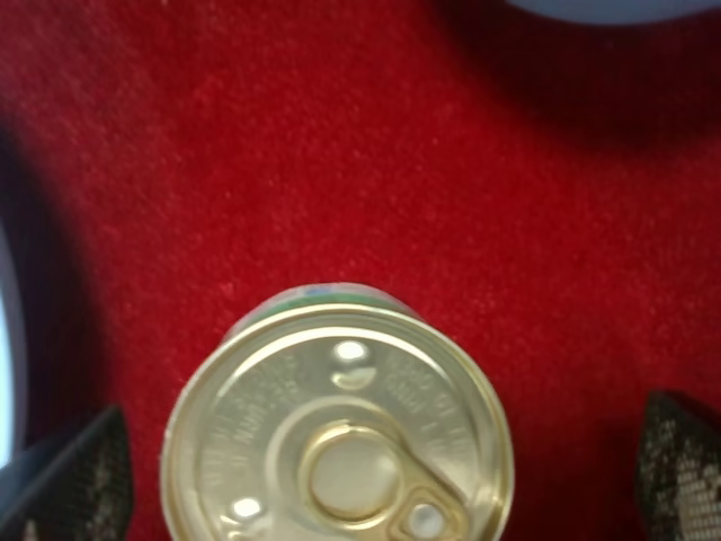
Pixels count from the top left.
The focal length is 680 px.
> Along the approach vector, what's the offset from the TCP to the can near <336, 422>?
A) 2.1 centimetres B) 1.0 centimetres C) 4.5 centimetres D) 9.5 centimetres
B)
